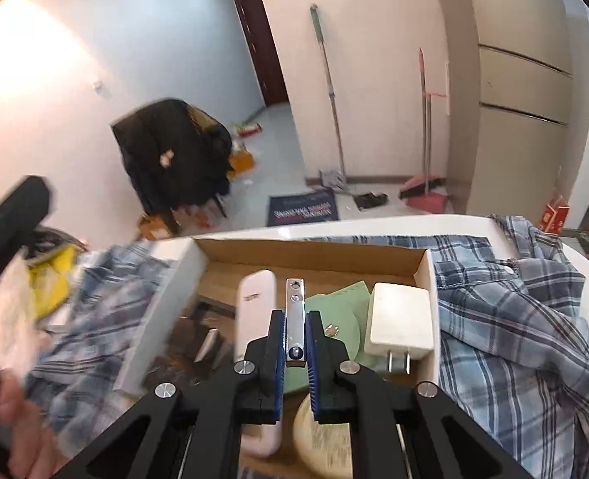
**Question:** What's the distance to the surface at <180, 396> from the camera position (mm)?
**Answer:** 61 millimetres

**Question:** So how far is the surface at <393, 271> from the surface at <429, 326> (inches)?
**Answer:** 3.1 inches

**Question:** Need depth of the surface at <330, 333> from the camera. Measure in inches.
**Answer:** 7.0 inches

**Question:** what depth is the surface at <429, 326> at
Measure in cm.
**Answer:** 14.7 centimetres

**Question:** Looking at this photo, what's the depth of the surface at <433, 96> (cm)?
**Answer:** 108.0 centimetres

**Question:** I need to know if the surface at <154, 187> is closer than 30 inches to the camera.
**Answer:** no

